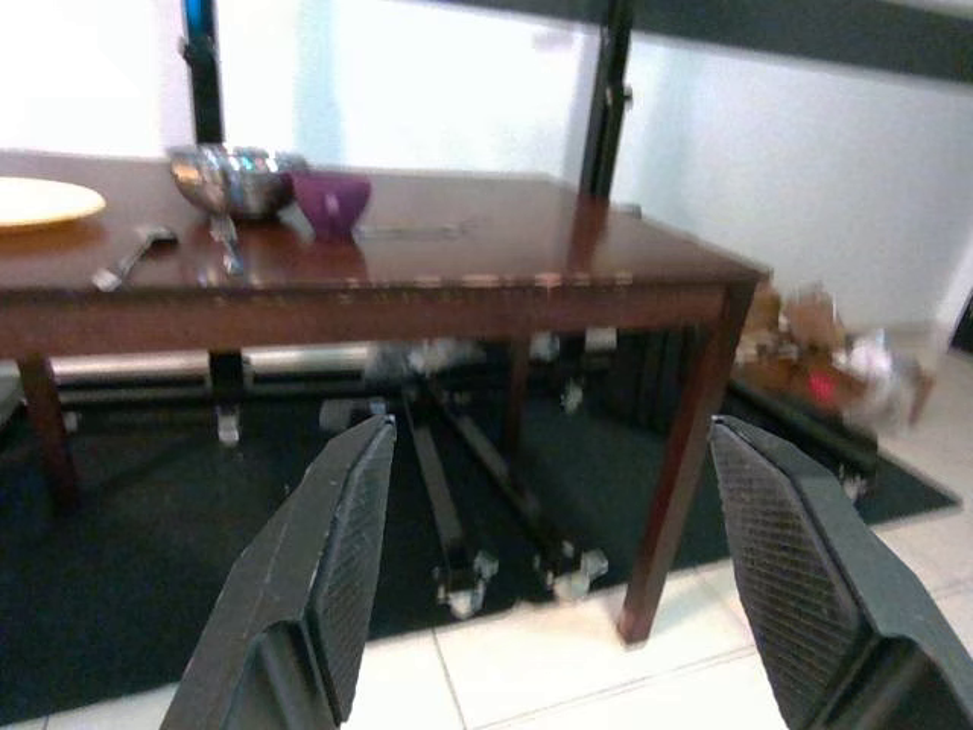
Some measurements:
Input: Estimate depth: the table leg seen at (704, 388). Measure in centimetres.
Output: Roughly 75.4 centimetres.
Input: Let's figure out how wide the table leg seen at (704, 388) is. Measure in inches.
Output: About 1.8 inches, judging by the image.
